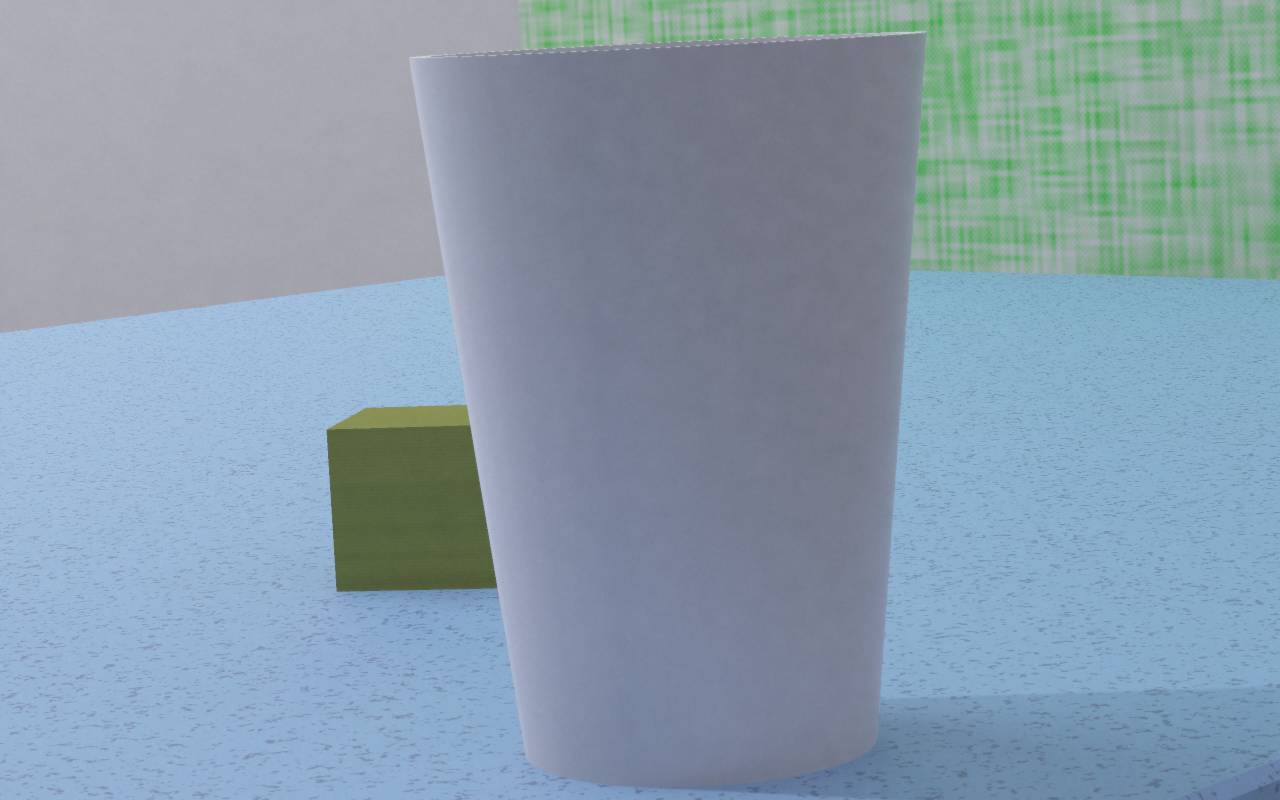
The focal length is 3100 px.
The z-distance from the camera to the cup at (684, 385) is 42.0 centimeters.
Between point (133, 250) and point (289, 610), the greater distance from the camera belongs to point (133, 250).
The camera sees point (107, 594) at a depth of 60.8 centimeters.
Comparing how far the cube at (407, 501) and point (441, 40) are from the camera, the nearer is the cube at (407, 501).
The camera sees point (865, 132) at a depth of 42.4 centimeters.
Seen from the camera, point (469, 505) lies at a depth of 59.2 centimeters.
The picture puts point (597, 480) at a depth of 42.6 centimeters.
